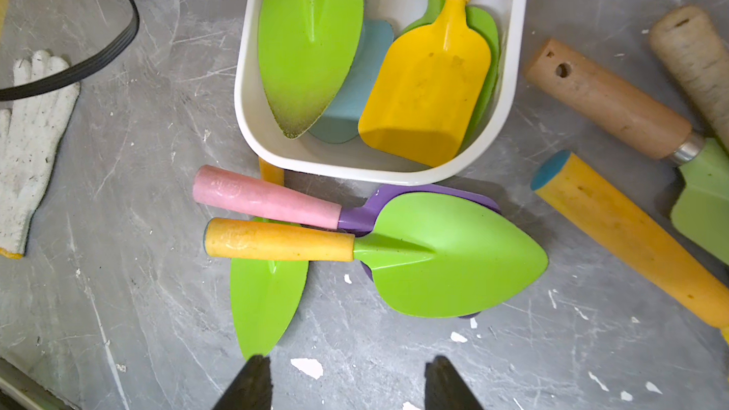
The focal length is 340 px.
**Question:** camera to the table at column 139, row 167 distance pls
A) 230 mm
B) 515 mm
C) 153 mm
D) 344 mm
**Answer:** D

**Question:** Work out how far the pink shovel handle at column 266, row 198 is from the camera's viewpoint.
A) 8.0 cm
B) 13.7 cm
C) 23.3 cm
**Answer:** C

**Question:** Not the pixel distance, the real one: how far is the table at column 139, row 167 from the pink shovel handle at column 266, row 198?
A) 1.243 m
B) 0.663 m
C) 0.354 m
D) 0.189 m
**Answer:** D

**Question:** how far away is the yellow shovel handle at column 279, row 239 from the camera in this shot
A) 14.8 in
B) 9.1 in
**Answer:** B

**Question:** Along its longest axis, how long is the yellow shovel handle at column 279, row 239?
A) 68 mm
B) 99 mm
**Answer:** B

